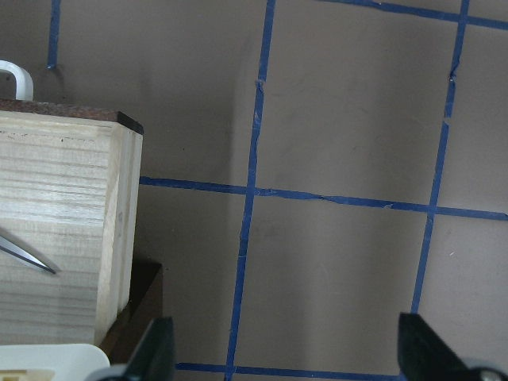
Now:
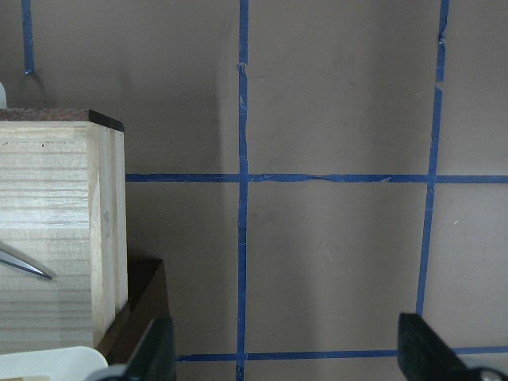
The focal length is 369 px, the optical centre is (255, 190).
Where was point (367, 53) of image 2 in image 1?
[381, 83]
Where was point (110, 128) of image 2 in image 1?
[133, 131]
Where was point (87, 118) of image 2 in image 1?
[116, 119]
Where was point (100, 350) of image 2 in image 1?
[103, 349]
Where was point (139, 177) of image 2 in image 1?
[147, 180]
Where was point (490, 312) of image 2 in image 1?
[478, 345]
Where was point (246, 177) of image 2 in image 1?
[253, 190]
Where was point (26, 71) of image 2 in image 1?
[48, 66]
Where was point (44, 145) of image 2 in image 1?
[63, 140]
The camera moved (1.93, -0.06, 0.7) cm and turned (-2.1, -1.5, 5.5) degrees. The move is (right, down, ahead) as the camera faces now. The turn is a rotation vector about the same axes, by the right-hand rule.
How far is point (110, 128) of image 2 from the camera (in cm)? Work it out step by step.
In image 1: (133, 131)
Lens distortion: small
With the camera's turn undone = (133, 131) rotated by (2.1, 1.5, -5.5) degrees = (137, 129)
Shift in x = 137 - 110 = 27 px
Pixels from centre = 137 - 255 = -118 px
Depth = (focal length * move right - pixels from centre * move ahead) / shift = (369 * 1.93 - (-118) * 0.7) / 27 = (712.17 - (-82.6)) / 27 = 794.77 / 27 = 29.4 cm
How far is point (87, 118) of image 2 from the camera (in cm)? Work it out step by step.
In image 1: (116, 119)
Lens distortion: small
With the camera's turn undone = (116, 119) rotated by (2.1, 1.5, -5.5) degrees = (119, 119)
Shift in x = 119 - 87 = 32 px
Pixels from centre = 119 - 255 = -136 px
Depth = (focal length * move right - pixels from centre * move ahead) / shift = (369 * 1.93 - (-136) * 0.7) / 32 = (712.17 - (-95.2)) / 32 = 807.37 / 32 = 25.2 cm
